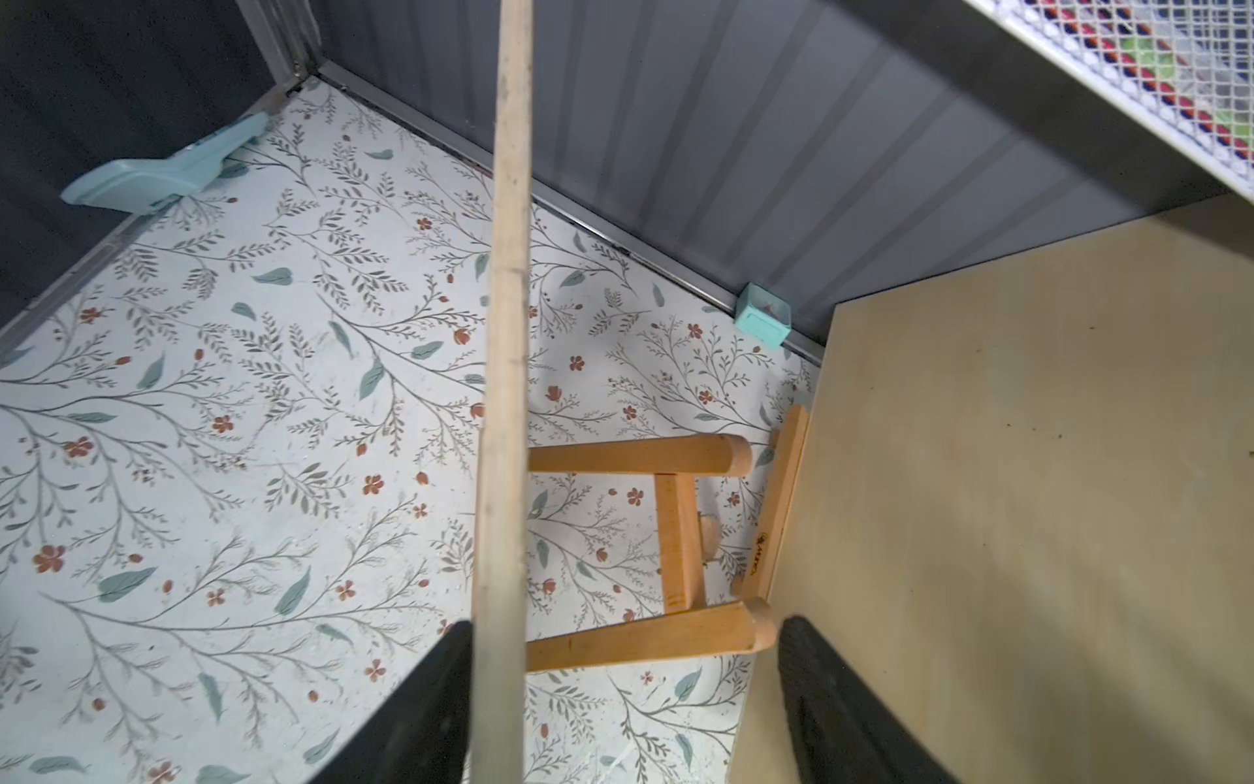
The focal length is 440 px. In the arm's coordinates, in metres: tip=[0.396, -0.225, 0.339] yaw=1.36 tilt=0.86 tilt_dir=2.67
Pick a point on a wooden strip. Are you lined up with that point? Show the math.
Wooden strip: at (733, 627)
Going straight down, the gripper lands at: (521, 586)
Offset right in the picture ~ 0.069 m
Offset up in the picture ~ -0.008 m
Picture right, in the arm's axes = (cos(yaw), sin(yaw)) = (cos(1.36), sin(1.36)) = (0.209, 0.978)
Picture up, in the arm's axes = (-sin(yaw), cos(yaw)) = (-0.978, 0.209)
Move = offset right * picture right + offset up * picture up = 0.069 * (0.209, 0.978) + (-0.008) * (-0.978, 0.209) = (0.022, 0.066) m
Target = tip + move = (0.396, -0.225) + (0.022, 0.066) = (0.418, -0.159) m
Length of the move = sqrt(0.022**2 + 0.066**2) = 0.070 m
Lined up (within 0.02 m)? 0.070 >= 0.02, so no
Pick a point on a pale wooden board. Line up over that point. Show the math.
Pale wooden board: at (1016, 556)
Going straight down, the gripper lands at: (521, 586)
Offset right in the picture ~ 0.290 m
Offset up in the picture ~ 0.019 m
Picture right, in the arm's axes = (cos(yaw), sin(yaw)) = (cos(1.36), sin(1.36)) = (0.209, 0.978)
Picture up, in the arm's axes = (-sin(yaw), cos(yaw)) = (-0.978, 0.209)
Move = offset right * picture right + offset up * picture up = 0.290 * (0.209, 0.978) + 0.019 * (-0.978, 0.209) = (0.042, 0.288) m
Target = tip + move = (0.396, -0.225) + (0.042, 0.288) = (0.438, 0.063) m
Length of the move = sqrt(0.042**2 + 0.288**2) = 0.291 m
Lined up to begin with (within 0.02 m)? 0.291 >= 0.02, so no
